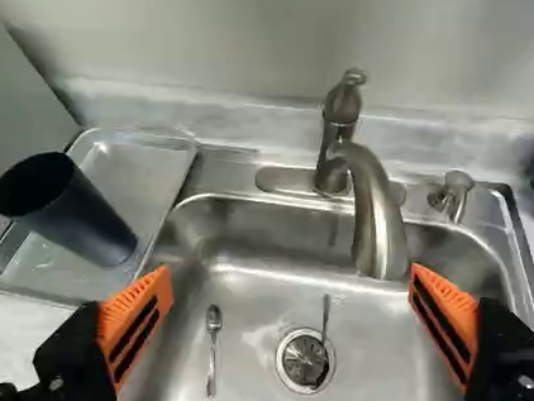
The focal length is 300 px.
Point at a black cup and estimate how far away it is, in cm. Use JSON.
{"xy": [43, 191], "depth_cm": 37.5}
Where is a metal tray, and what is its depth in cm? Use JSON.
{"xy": [139, 168], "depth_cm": 56.1}
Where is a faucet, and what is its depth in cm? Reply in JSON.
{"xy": [378, 247], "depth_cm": 26.4}
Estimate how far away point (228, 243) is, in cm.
64.1
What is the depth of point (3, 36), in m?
0.412
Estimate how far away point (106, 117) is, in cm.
58.6
